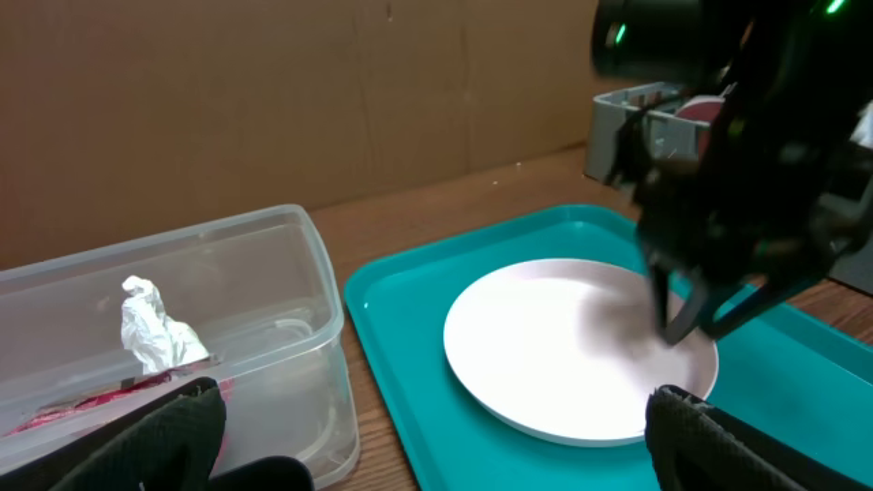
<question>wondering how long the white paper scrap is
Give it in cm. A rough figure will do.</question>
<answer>7 cm</answer>
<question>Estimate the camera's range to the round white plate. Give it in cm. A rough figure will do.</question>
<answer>32 cm</answer>
